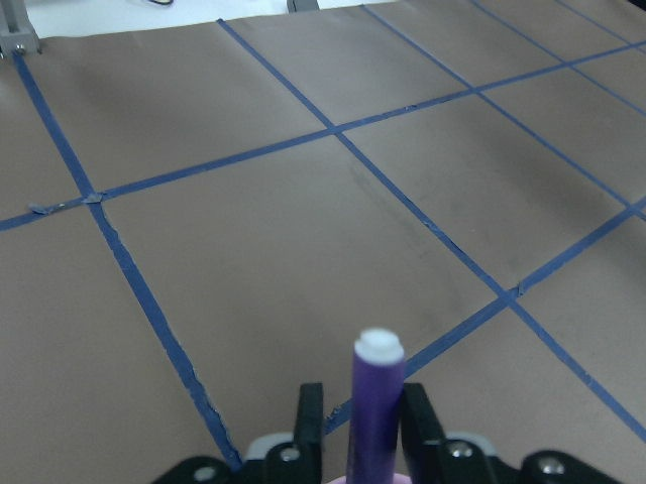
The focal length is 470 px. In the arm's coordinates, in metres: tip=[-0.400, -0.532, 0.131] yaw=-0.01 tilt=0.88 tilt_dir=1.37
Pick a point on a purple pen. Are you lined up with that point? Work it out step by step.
Purple pen: at (378, 370)
Spot straight below the gripper: (362, 411)
Offset right in the picture ≈ -0.003 m
Offset up in the picture ≈ 0.000 m
Picture right, in the arm's axes = (cos(yaw), sin(yaw)) = (cos(-0.01), sin(-0.01)) = (1.000, -0.010)
Picture up, in the arm's axes = (-sin(yaw), cos(yaw)) = (0.010, 1.000)
Move = offset right × picture right + offset up × picture up = -0.003 × (1.000, -0.010) + 0.000 × (0.010, 1.000) = (-0.003, 0.000) m
New position = tip + move = (-0.400, -0.532) + (-0.003, 0.000) = (-0.403, -0.532) m
Length of the move = √((-0.003)² + 0.000²) = 0.003 m
Lined up (within 0.02 m)? 0.003 < 0.02, so yes
